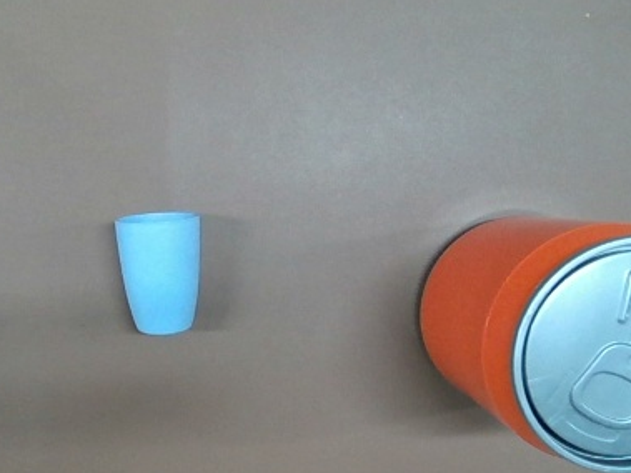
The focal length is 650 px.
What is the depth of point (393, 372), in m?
0.643
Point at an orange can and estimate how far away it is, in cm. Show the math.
Position in the image: (596, 335)
Edge pixels: (576, 461), (593, 222)
Span in the image = √((593 − 576)² + (461 − 222)²) = 240 px
Real span ≈ 16.7 cm
Depth = focal length × real span / span in the image = 650 × 16.7 / 240 = 45.2 cm
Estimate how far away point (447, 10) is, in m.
0.583
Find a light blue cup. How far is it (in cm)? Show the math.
Position in the image: (157, 240)
Edge pixels: (122, 273), (198, 273)
Span in the image = 198 − 122 = 76 px
Real span ≈ 6.9 cm
Depth = focal length × real span / span in the image = 650 × 6.9 / 76 = 59.0 cm
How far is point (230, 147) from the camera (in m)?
0.610
